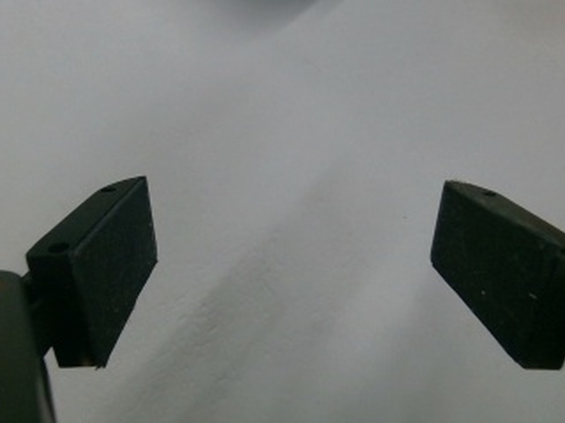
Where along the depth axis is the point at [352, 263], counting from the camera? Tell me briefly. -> Somewhere near 15.5cm.
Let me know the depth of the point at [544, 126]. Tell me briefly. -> Looks like 18.3cm.
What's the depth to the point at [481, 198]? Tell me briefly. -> Approximately 9.2cm.
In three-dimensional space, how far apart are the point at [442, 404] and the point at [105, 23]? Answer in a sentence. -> The distance is about 23.6cm.
